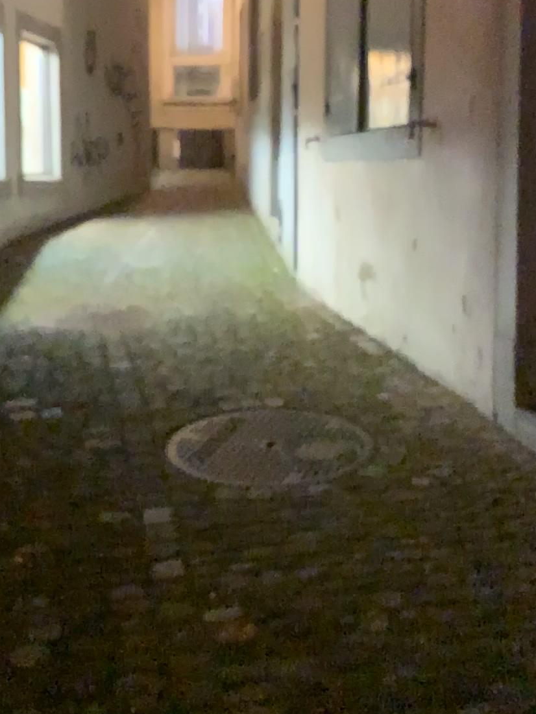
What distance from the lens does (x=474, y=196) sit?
3.78 meters

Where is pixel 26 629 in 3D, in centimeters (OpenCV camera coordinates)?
(-56, 62, 245)

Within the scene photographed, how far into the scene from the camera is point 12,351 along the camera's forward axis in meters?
4.69

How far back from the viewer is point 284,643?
239 centimetres

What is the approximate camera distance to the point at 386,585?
8.65 feet

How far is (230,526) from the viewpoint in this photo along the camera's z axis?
117 inches

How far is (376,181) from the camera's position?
16.0 ft

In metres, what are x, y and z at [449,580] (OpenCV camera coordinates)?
(0.45, 0.56, 2.66)

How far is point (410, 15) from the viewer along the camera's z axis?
4.37 metres

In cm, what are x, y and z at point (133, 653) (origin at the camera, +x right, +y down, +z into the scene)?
(-30, 65, 235)

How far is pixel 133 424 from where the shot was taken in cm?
378

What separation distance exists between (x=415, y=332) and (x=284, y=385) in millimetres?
649

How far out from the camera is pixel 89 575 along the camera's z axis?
2.70 m
